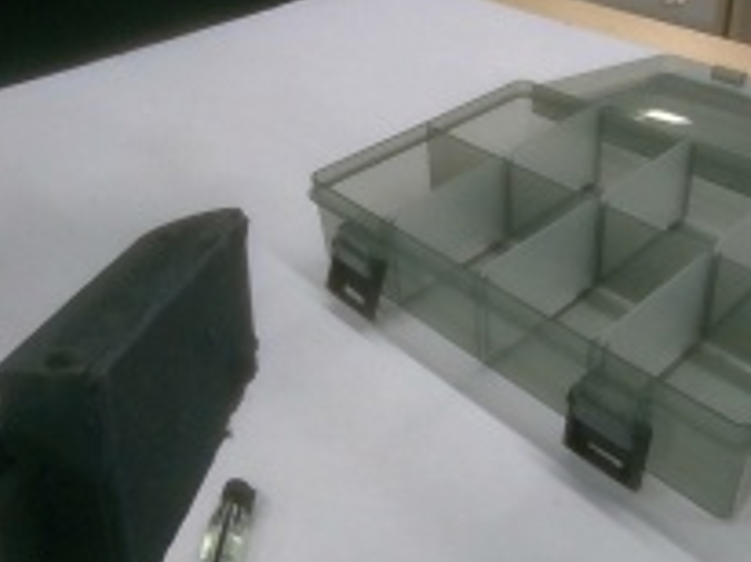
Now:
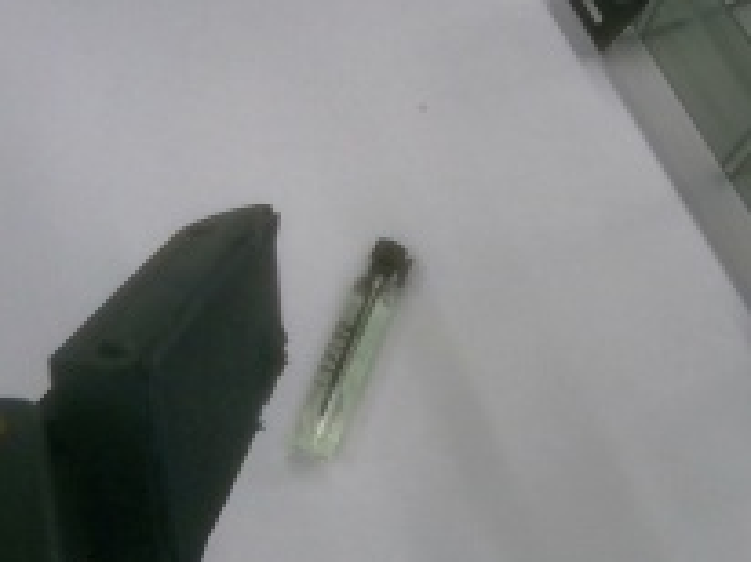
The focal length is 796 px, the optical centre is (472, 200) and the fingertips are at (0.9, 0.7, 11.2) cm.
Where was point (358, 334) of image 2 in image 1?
[222, 559]
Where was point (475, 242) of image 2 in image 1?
[306, 468]
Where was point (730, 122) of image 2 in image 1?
[474, 328]
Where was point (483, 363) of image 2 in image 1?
[331, 547]
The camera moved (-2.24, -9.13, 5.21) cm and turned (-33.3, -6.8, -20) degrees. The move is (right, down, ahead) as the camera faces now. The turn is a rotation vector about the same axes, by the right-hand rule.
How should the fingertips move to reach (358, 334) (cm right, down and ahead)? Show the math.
Match in image 1: (222, 559)
Lens distortion: small
Without the rotation = (222, 559) rotated by (33.3, 6.8, 20) degrees = (313, -3)
Shift in y = -3 - 334 = -337 px
Pixels from centre = -3 - 200 = -203 px
Depth = (focal length * move down - pixels from centre * move ahead) / shift = (796 * (-9.13) - (-203) * 5.21) / (-337) = (-7267.48 - (-1057.63)) / (-337) = -6209.85 / (-337) = 18.4 cm
Right of the camera = (x - centre x) * depth / focal length = (358 - 472) * 18.4 / 796 = -2.6 cm
Down from the camera = (y - centre y) * depth / focal length = (334 - 200) * 18.4 / 796 = 3.1 cm
From the fingertips = (right, down, depth) - fingertips = (-2.6, 3.1, 18.4) - (0.9, 0.7, 11.2) = (-3.5, 2.4, 7.2) cm
Between the fingers? no
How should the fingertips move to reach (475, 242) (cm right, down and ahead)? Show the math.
Match in image 1: (306, 468)
Lens distortion: small
Without the rotation = (306, 468) rotated by (33.3, 6.8, 20) degrees = (406, -56)
Shift in y = -56 - 242 = -298 px
Pixels from centre = -56 - 200 = -256 px
Depth = (focal length * move down - pixels from centre * move ahead) / shift = (796 * (-9.13) - (-256) * 5.21) / (-298) = (-7267.48 - (-1333.76)) / (-298) = -5933.72 / (-298) = 19.9 cm
Right of the camera = (x - centre x) * depth / focal length = (475 - 472) * 19.9 / 796 = 0.1 cm
Down from the camera = (y - centre y) * depth / focal length = (242 - 200) * 19.9 / 796 = 1.1 cm
From the fingertips = (right, down, depth) - fingertips = (0.1, 1.1, 19.9) - (0.9, 0.7, 11.2) = (-0.8, 0.4, 8.7) cm
Between the fingers? no
